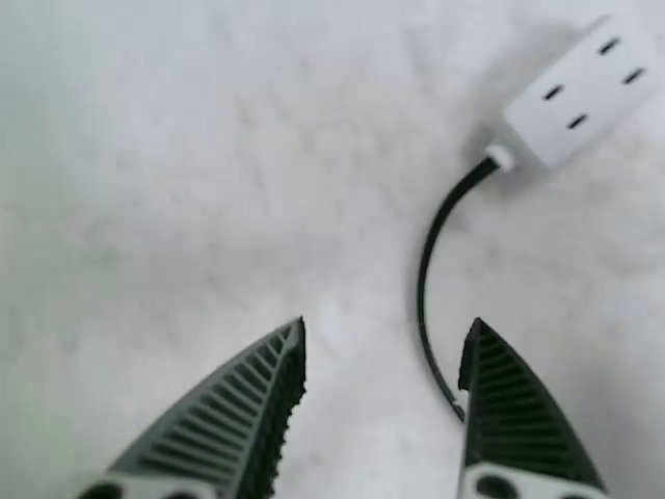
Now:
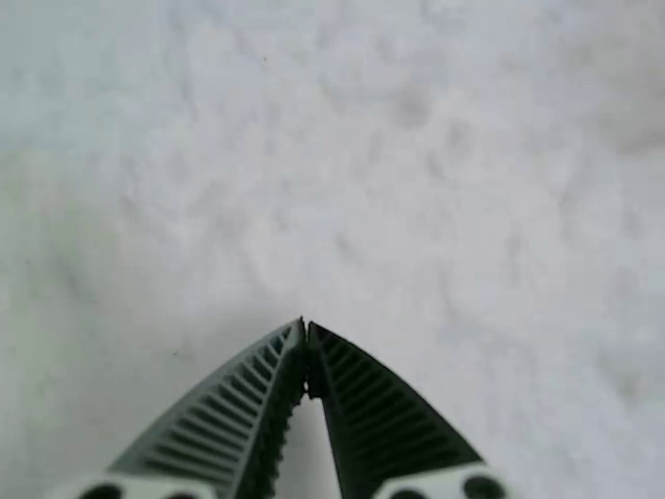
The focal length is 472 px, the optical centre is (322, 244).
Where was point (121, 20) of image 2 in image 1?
[196, 107]
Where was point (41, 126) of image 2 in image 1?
[126, 198]
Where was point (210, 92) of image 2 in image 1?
[280, 185]
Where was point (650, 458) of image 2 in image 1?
hidden
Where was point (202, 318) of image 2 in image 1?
hidden
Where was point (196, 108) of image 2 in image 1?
[268, 198]
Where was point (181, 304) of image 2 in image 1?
hidden
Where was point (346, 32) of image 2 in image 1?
[401, 146]
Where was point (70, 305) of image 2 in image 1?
[165, 346]
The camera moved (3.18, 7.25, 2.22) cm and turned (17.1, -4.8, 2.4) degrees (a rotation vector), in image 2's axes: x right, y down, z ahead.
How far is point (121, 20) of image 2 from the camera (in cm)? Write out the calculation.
Match in image 1: (196, 107)
Lens distortion: small
Corrected for the turn = (196, 107) rotated by (-17.1, 4.8, -2.4) degrees = (239, 257)
Disparity in y = 257 - 20 = 237 px
Pixels from centre = 257 - 244 = 13 px
Depth = (focal length * move down - pixels from centre * move ahead) / disparity = (472 * 7.25 - 13 * 2.22) / 237 = (3422 - 28.86) / 237 = 3393.14 / 237 = 14.3 cm
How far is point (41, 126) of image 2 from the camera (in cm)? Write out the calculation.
Match in image 1: (126, 198)
Lens distortion: small
Corrected for the turn = (126, 198) rotated by (-17.1, 4.8, -2.4) degrees = (169, 347)
Disparity in y = 347 - 126 = 221 px
Pixels from centre = 347 - 244 = 103 px
Depth = (focal length * move down - pixels from centre * move ahead) / disparity = (472 * 7.25 - 103 * 2.22) / 221 = (3422 - 228.66) / 221 = 3193.34 / 221 = 14.4 cm
